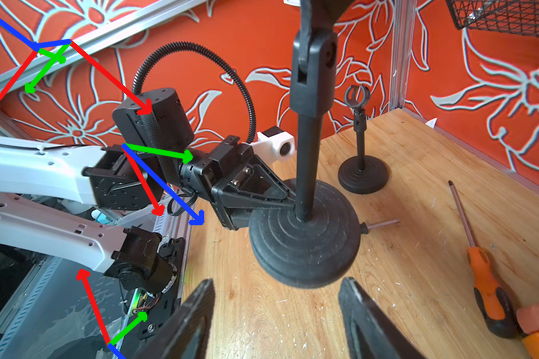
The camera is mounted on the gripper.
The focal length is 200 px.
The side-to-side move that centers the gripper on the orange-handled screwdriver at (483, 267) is 29.8cm right.
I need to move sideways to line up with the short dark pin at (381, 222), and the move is 20.9cm right.
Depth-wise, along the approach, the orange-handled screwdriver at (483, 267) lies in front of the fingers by 14.6cm.
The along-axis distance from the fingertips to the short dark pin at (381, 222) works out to 26.7cm.
